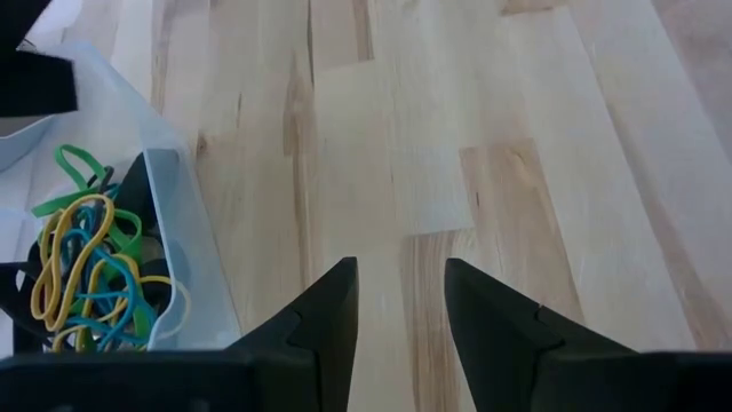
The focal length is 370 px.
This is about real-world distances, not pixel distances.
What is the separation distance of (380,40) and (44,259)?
0.823 feet

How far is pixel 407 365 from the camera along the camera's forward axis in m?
0.188

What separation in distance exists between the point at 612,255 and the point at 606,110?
8.6cm

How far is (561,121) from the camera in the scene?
0.214 metres

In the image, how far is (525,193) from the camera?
20.5cm

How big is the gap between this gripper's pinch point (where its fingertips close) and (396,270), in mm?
96

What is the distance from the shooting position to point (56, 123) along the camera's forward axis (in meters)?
0.295

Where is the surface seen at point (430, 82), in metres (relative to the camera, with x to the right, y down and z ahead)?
(0.040, -0.082, 0.240)

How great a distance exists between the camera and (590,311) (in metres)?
0.180

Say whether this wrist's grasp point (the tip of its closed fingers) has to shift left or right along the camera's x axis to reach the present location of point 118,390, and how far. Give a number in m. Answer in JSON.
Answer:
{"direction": "left", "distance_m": 0.035}

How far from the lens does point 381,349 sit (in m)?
0.192

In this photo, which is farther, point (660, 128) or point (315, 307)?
point (660, 128)

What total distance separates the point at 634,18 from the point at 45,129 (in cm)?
43.3

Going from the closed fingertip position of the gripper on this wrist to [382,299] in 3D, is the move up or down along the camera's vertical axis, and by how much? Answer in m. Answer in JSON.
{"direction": "down", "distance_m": 0.029}

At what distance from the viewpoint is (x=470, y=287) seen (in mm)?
85

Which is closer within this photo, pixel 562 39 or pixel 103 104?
pixel 562 39

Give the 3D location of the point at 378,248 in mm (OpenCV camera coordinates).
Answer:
(5, 22, 211)

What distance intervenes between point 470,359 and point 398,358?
0.111 meters

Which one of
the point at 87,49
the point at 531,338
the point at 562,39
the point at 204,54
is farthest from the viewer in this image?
the point at 87,49

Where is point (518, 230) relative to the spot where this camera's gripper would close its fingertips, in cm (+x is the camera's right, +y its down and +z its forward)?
(7.0, -0.8, 8.9)

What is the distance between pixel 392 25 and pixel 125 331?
0.824 feet

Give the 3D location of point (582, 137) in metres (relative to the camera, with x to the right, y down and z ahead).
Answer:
(0.121, -0.041, 0.209)

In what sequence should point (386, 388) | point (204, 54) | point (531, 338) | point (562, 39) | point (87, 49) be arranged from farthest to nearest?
point (87, 49)
point (204, 54)
point (562, 39)
point (386, 388)
point (531, 338)

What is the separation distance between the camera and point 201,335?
212mm

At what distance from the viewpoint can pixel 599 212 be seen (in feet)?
0.636

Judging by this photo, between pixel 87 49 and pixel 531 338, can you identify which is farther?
pixel 87 49

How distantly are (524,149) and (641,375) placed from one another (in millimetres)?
191
